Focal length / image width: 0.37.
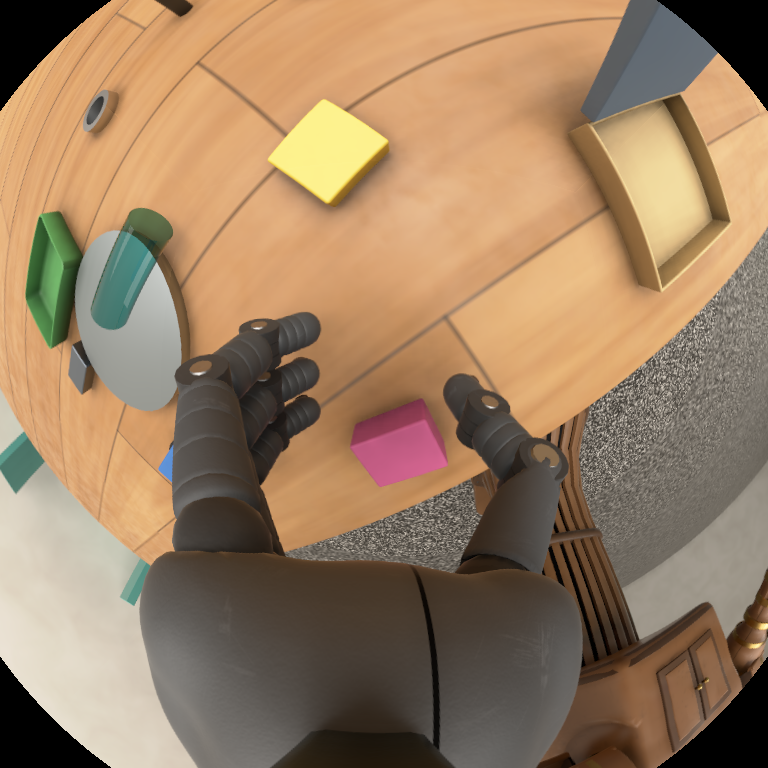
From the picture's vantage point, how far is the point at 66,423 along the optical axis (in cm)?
26.0

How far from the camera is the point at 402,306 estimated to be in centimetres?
16.7

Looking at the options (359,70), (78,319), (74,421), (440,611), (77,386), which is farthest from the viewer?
(74,421)

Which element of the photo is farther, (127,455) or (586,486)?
(586,486)

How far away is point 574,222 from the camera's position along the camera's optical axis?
0.429 feet

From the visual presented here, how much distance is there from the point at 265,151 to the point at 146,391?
0.22 meters

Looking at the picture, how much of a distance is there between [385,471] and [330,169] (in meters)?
0.19

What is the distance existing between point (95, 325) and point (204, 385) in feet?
0.84

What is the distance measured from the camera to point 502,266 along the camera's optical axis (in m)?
0.15

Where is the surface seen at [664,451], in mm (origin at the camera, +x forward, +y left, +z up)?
(1185, -1861, -448)

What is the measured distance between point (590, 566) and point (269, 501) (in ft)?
2.41

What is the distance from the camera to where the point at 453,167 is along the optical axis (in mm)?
125

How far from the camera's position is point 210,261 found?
15.5 cm

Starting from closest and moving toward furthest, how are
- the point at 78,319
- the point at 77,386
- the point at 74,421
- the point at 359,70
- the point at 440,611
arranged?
1. the point at 440,611
2. the point at 359,70
3. the point at 78,319
4. the point at 77,386
5. the point at 74,421

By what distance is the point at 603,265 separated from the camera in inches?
5.54

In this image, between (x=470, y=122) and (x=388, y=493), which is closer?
(x=470, y=122)

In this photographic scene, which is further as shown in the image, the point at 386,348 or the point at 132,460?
the point at 132,460

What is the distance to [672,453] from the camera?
1196 millimetres

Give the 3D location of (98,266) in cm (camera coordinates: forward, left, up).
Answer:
(13.9, 24.6, 10.1)

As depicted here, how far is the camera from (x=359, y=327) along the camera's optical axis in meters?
0.17

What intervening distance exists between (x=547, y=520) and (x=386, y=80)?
224 mm

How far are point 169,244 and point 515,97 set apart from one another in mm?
252

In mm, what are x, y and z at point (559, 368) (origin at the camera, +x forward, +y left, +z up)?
(179, -128, 11)
